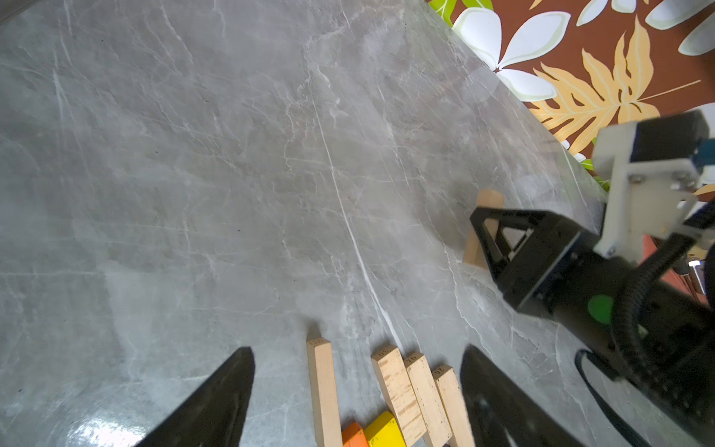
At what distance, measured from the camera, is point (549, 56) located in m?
0.434

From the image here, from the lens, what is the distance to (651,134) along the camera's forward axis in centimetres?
15.7

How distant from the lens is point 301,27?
289 millimetres

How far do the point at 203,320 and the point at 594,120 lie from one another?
69.0 cm

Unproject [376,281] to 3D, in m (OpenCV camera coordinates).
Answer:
(0.021, 0.059, 0.259)

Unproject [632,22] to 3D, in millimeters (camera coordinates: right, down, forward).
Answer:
(401, -269, 363)

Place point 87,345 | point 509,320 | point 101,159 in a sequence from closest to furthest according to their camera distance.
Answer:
point 87,345 < point 101,159 < point 509,320

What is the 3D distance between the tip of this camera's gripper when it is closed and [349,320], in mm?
148

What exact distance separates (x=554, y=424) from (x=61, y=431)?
0.822ft

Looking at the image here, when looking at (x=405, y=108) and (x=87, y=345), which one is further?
(x=405, y=108)

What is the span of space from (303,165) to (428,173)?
0.537ft

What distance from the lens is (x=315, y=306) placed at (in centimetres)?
22.8

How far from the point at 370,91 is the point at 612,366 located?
0.313 m

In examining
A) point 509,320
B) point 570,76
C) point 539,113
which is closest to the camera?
point 509,320

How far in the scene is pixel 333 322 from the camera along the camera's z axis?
232 millimetres

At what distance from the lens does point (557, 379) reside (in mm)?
344

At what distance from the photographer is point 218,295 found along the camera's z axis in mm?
197

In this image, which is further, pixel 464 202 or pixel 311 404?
pixel 464 202

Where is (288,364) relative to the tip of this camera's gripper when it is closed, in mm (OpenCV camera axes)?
(-56, 61, 113)

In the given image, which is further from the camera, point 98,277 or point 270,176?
point 270,176

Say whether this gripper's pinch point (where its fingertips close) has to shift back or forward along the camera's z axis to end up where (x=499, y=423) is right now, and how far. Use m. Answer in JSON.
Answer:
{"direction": "back", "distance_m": 0.023}

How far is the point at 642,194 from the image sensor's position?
0.163 m

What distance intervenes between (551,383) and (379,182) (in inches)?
13.55

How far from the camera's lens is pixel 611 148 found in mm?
171

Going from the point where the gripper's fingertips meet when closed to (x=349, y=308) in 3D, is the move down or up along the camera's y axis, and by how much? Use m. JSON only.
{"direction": "down", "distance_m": 0.029}

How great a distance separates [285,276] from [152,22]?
241mm

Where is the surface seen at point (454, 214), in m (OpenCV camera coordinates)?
(0.127, -0.007, 0.325)
